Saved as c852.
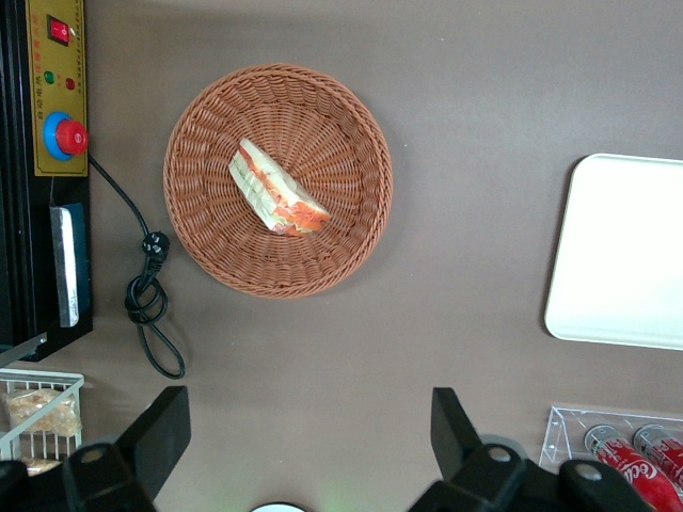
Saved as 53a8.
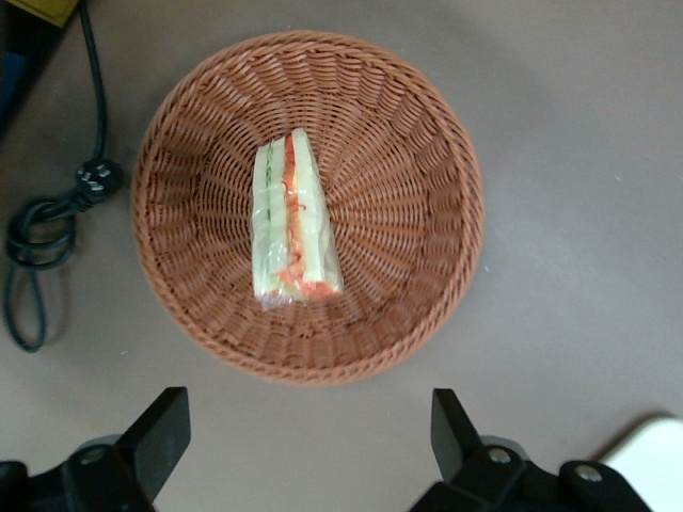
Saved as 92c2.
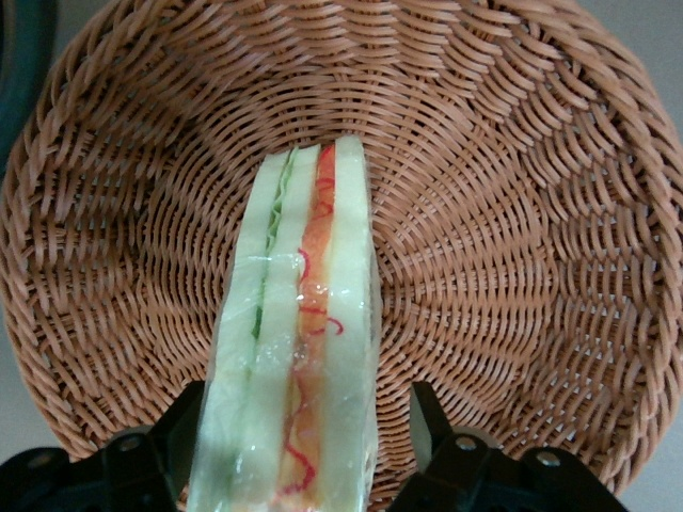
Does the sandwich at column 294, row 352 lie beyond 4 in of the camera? yes
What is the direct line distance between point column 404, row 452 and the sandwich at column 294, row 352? Close to 5.4 in.
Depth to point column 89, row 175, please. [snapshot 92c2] Roughly 7.3 in.
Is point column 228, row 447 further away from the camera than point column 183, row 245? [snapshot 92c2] no
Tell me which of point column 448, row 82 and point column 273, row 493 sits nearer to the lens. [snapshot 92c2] Point column 273, row 493.
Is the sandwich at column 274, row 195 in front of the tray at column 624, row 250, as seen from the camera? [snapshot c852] yes
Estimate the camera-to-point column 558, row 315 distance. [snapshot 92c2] 7.9 in.
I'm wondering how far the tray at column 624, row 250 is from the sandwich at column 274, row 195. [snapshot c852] My estimate is 19.2 in.
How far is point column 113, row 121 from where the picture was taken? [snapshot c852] Looks like 22.2 in.
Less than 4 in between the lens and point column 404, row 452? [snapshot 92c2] no
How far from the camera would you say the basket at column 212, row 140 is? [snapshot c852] 21.6 in.
